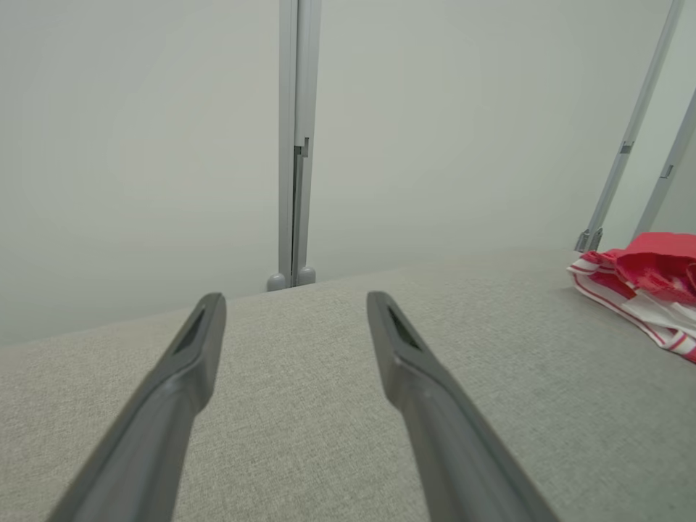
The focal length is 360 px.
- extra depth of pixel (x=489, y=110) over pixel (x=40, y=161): 15.2 inches
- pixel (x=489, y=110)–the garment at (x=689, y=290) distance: 23.2 inches
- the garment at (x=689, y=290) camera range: 14.6 inches
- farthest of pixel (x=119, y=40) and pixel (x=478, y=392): Pixel (x=119, y=40)
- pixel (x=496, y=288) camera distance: 17.9 inches
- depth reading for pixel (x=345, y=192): 29.1 inches
